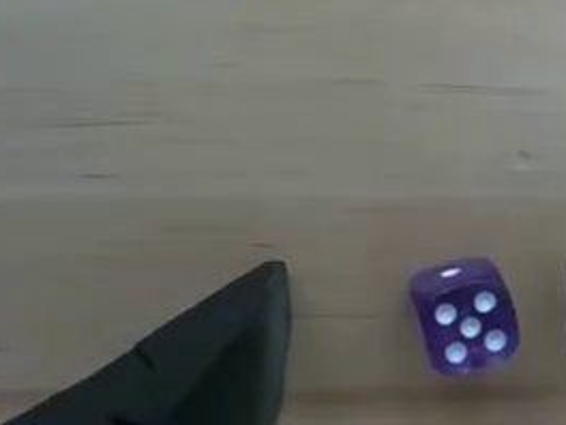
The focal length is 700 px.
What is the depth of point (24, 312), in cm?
10.9
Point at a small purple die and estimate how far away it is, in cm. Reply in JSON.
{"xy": [459, 295], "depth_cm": 10.5}
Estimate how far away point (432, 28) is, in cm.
10.9
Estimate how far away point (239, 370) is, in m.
0.08
